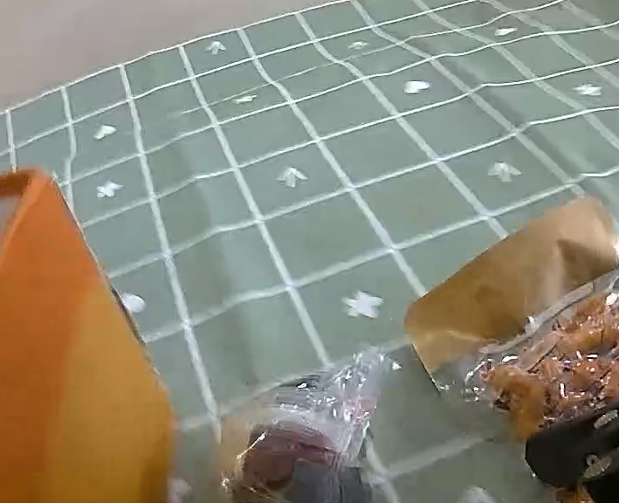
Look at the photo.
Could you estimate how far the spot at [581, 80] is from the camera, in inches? 14.5 in
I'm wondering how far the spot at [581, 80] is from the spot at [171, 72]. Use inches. 11.2 in
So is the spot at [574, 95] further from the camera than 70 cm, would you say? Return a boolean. false
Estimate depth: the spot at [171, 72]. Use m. 0.464 m
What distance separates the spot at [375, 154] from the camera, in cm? 34.0 cm
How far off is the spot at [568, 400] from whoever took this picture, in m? 0.186 m
